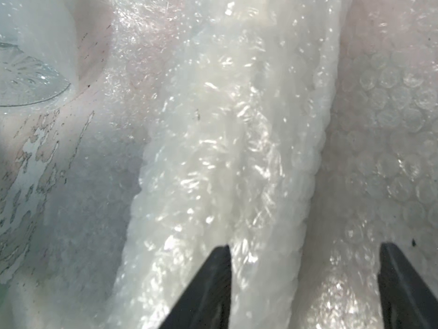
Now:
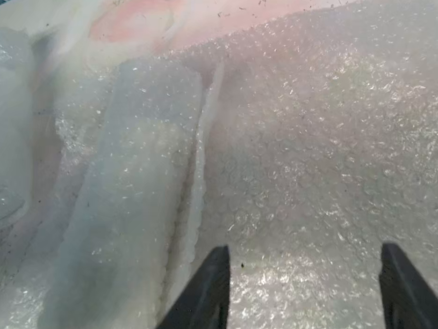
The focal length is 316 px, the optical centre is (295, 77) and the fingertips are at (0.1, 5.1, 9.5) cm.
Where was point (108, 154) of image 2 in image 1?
[196, 32]
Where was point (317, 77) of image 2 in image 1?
out of view
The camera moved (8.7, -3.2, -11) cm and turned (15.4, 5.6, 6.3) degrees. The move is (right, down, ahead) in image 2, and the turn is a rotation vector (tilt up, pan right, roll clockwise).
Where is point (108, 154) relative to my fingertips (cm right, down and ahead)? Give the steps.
Match in image 1: (196, 32)
Lens distortion: small
Without the rotation = (196, 32) rotated by (-15.4, -5.6, -6.3) degrees = (161, 131)
Parallax in x = 161 - 108 = 53 px
Pixels from centre = 161 - 295 = -134 px
Depth = (focal length * move right - pixels from centre * move ahead) / parallax = (316 * 8.7 - (-134) * (-11)) / 53 = (2749.2 - 1474) / 53 = 1275.2 / 53 = 24.1 cm
Right of the camera: about -14.3 cm
Down from the camera: about 5.5 cm
From the fingertips = (right, down, depth) - fingertips = (-14.3, 5.5, 24.1) - (0.1, 5.1, 9.5) = (-14.4, 0.4, 14.6) cm
If I closed now, would that point be between the fingertips? no
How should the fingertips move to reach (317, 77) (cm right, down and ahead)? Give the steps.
Match in image 1: out of view, so can't triangulate
Estimated depth: about 28.3 cm
Right of the camera = (x - centre x) * depth / focal length = (317 - 295) * 28.3 / 316 = 2.0 cm
Down from the camera = (y - centre y) * depth / focal length = (77 - 77) * 28.3 / 316 = 0.0 cm
From the fingertips = (right, down, depth) - fingertips = (2.0, 0.0, 28.3) - (0.1, 5.1, 9.5) = (1.9, -5.1, 18.8) cm
If I closed now, would that point be between the fingertips? no
